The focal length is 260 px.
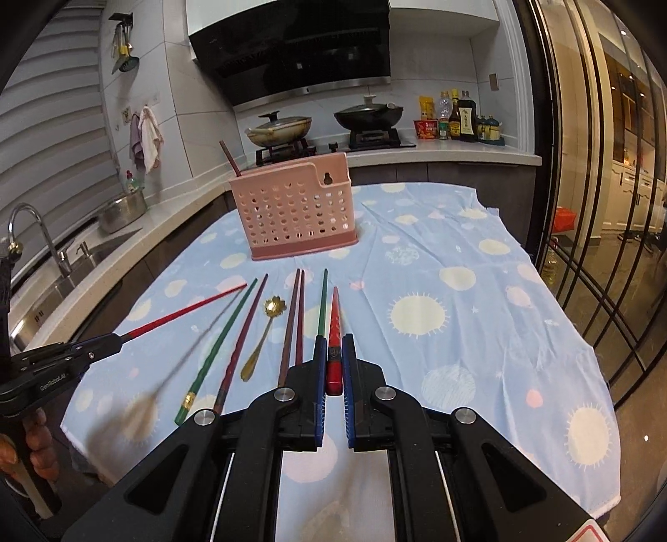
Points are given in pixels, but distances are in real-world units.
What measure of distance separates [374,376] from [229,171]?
1328 mm

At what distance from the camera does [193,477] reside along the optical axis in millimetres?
42

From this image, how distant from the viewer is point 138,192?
79.1cm

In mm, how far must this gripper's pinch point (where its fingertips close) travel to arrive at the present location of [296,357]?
129

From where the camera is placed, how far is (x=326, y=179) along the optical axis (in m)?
0.415

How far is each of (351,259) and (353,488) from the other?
0.303 metres

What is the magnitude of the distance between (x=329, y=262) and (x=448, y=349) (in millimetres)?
218

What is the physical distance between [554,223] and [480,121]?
596 mm

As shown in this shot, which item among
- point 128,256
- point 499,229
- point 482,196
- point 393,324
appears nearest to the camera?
point 393,324

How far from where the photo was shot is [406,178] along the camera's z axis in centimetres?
87.3

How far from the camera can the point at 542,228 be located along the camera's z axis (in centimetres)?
89.5

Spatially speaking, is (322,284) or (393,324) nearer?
(393,324)

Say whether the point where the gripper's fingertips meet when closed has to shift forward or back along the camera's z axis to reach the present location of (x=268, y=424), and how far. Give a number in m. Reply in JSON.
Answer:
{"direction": "back", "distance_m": 0.066}

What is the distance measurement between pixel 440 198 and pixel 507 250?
249 millimetres

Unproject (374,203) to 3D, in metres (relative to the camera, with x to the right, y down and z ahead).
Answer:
(0.087, -0.172, 0.554)

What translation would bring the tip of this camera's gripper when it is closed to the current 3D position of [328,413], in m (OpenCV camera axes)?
(-0.007, 0.073, 0.064)

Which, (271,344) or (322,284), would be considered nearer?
(271,344)

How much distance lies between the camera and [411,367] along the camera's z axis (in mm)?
219

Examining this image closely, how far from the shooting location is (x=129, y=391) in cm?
22.1

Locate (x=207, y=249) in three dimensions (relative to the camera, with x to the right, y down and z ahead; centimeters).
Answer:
(-27.2, -6.6, 50.4)

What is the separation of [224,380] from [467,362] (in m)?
0.236

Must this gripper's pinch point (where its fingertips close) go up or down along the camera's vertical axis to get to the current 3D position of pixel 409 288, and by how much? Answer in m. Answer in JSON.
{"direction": "up", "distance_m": 0.027}

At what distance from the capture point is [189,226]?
72.8 centimetres

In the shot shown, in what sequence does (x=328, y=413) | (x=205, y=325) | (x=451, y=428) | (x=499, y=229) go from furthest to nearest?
(x=499, y=229)
(x=205, y=325)
(x=328, y=413)
(x=451, y=428)

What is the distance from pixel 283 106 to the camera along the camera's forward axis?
1.196 meters

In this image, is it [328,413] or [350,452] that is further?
[328,413]

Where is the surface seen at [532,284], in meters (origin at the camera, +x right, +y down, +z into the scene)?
(0.264, 0.005, 0.273)
